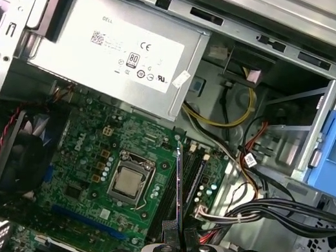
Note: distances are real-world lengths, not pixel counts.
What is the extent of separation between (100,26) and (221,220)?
0.788 feet

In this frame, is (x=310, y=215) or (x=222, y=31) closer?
(x=222, y=31)

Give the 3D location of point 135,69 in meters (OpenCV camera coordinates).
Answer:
(-0.027, -0.046, 0.212)

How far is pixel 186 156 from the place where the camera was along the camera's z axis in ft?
1.14

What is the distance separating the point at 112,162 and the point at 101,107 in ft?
0.25

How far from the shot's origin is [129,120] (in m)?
0.35

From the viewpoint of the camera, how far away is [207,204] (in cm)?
35.1

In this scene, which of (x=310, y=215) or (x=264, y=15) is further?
(x=310, y=215)

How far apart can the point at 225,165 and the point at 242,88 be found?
10.9 cm

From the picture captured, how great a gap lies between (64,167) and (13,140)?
0.15 meters

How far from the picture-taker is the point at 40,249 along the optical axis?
0.35 metres

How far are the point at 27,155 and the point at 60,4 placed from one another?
5.65 inches

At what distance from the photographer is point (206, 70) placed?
1.192ft

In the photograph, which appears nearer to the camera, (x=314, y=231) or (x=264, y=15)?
(x=264, y=15)

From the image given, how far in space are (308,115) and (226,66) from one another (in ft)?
0.30

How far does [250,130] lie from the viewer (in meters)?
0.36

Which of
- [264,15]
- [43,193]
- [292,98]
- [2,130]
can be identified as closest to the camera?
[264,15]

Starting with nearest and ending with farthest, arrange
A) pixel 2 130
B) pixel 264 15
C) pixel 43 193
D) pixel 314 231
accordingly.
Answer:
pixel 264 15, pixel 2 130, pixel 314 231, pixel 43 193

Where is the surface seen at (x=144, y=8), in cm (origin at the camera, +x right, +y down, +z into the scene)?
(-1.9, -9.6, 21.0)

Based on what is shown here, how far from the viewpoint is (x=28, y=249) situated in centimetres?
35.2

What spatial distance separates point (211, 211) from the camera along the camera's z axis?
14.09 inches

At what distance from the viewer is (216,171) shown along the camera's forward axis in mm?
352

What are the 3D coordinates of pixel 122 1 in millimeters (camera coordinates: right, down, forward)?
(-37, -102, 211)
